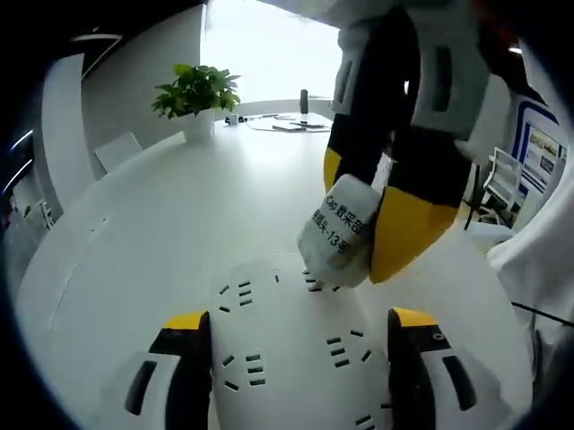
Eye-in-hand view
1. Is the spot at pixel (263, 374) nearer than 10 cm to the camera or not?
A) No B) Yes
B) Yes
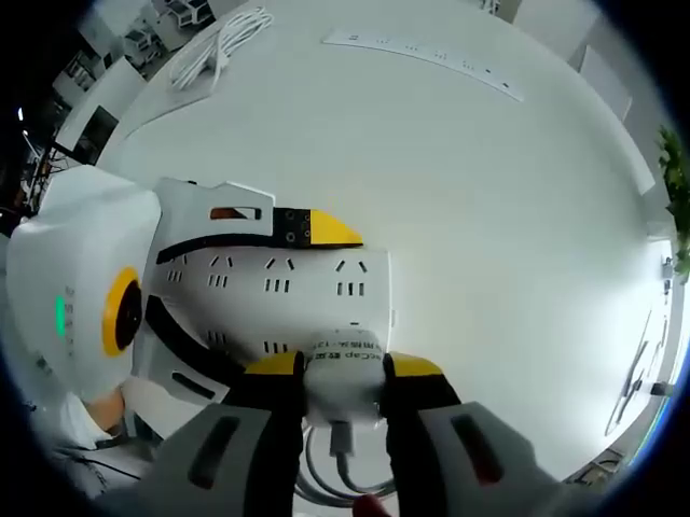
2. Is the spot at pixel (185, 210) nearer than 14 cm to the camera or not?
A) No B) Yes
B) Yes
